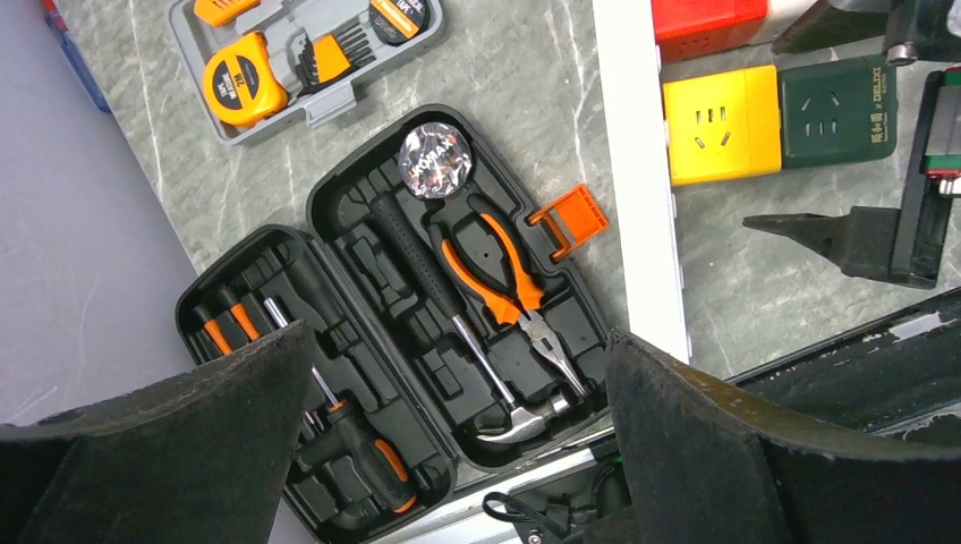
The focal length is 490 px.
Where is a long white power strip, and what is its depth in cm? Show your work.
Location: (629, 56)
Edge pixels: (615, 184), (669, 178)
Apparent span = sqrt((669 - 615)^2 + (184 - 178)^2) = 54 px
True span ≈ 2.9 cm
Depth = focal length * true span / apparent span = 490 * 2.9 / 54 = 26.3 cm
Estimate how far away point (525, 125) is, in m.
0.358
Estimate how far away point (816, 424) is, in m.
0.079
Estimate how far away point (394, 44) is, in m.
0.353
